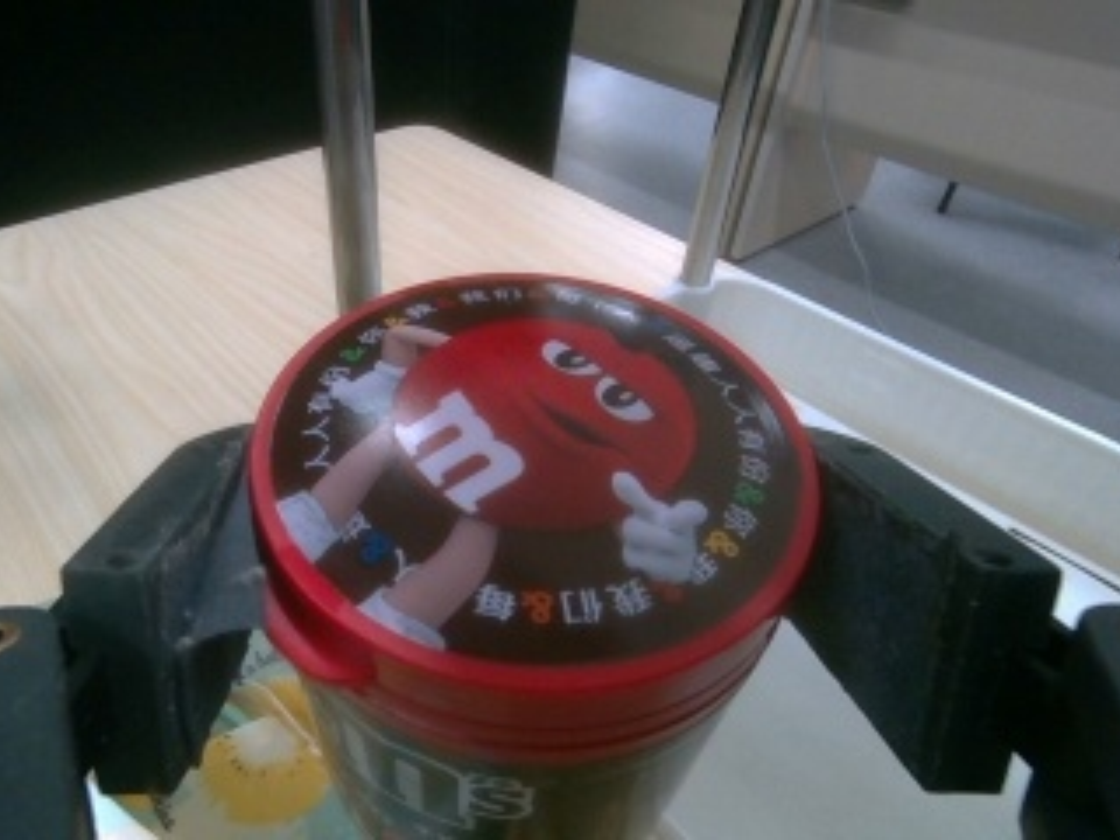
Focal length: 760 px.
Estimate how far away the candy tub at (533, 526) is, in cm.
7.4
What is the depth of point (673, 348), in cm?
9.5
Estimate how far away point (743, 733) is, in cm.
23.1
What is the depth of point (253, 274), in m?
0.459
